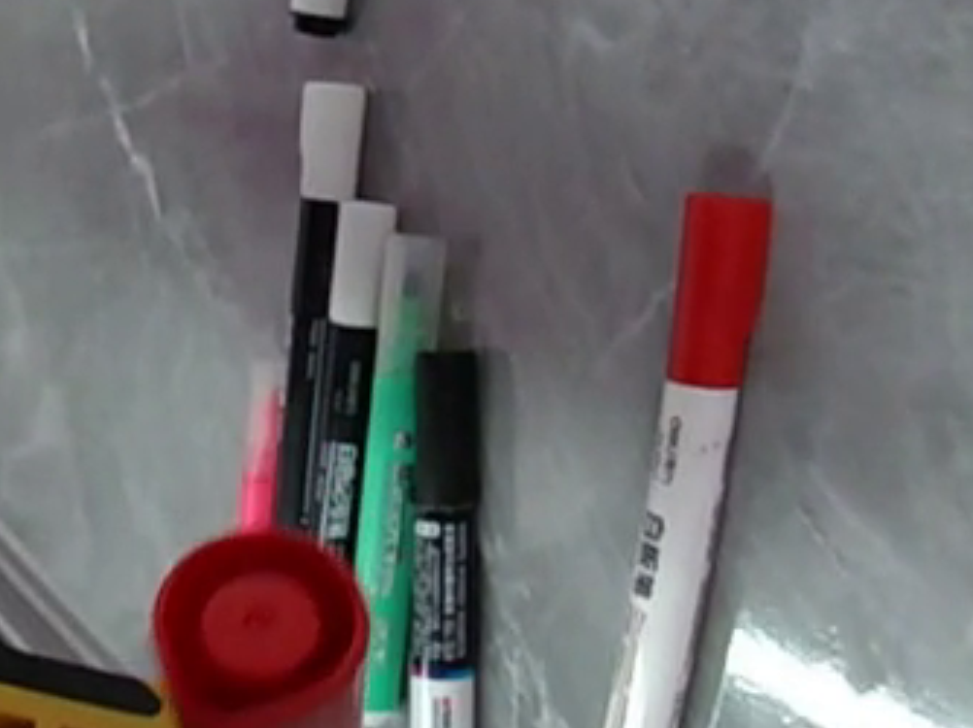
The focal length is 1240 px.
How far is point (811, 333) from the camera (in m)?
0.230
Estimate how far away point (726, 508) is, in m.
0.243
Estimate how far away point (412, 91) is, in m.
0.323
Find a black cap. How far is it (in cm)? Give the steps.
Position in the image: (450, 441)
Edges: (448, 350), (448, 508)
Span in the image = 508 - 350 = 158 px
Physical span ≈ 3.8 cm
Depth = focal length × physical span / span in the image = 1240 × 3.8 / 158 = 29.8 cm
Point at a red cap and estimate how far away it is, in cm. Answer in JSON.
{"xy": [257, 612], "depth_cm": 8.8}
